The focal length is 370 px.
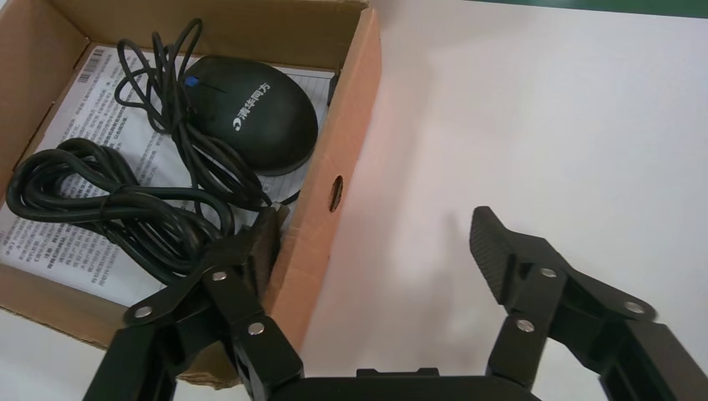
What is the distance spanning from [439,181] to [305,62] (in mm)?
111

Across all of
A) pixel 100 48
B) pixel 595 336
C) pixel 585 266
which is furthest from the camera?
pixel 100 48

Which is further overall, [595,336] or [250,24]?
[250,24]

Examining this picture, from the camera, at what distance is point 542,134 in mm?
196

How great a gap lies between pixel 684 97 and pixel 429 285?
6.49 inches

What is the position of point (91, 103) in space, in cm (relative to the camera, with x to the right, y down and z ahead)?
(-18.9, -7.2, 25.8)

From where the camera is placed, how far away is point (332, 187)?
0.18 metres

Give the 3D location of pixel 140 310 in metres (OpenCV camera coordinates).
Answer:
(-0.056, 0.028, 0.094)

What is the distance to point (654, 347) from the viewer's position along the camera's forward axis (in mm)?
80

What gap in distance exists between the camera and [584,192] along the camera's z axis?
185 millimetres

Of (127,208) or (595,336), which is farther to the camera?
(127,208)

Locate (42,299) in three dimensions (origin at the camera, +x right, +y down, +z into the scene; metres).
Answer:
(-0.165, 0.050, 0.190)

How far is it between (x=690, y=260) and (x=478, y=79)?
13.7 centimetres

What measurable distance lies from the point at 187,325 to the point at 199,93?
14.7cm

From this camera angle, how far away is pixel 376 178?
20.7 cm

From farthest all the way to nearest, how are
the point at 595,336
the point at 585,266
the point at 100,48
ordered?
the point at 100,48 → the point at 585,266 → the point at 595,336

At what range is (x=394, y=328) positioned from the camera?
0.18 metres

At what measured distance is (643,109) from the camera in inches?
7.48

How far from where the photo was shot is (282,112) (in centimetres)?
19.5

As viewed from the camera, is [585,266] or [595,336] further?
[585,266]

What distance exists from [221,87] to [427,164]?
12.1 cm

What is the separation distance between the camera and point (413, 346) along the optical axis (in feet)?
0.59

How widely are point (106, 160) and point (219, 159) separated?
84 mm
